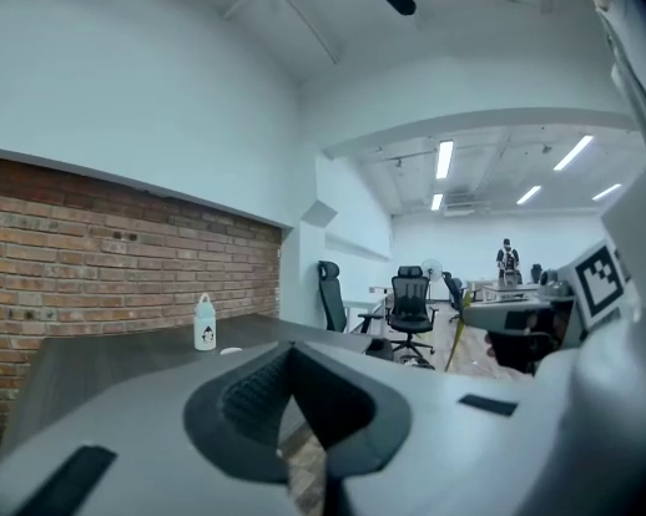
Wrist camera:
The range from the camera to the point at (450, 284) is 3.36 metres.
Comparing the point at (298, 320) and the point at (395, 177), the smaller distance from the camera belongs to the point at (298, 320).
The point at (130, 278) is at a depth of 0.57 metres.
From the camera, the point at (405, 269) is more distant than the point at (428, 325) by 0.59 metres.
From the viewpoint of this photo, the point at (444, 254) is 5.04 metres away.
